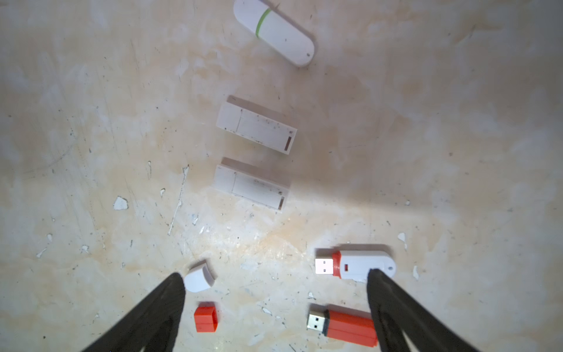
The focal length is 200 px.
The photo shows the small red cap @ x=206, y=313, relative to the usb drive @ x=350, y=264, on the left.
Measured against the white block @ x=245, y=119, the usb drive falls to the right in the image.
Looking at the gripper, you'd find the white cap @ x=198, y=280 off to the left in this shot.
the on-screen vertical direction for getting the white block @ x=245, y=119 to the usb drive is down
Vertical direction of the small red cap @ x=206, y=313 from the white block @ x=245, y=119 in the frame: down
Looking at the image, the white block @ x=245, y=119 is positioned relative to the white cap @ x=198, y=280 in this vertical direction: up.
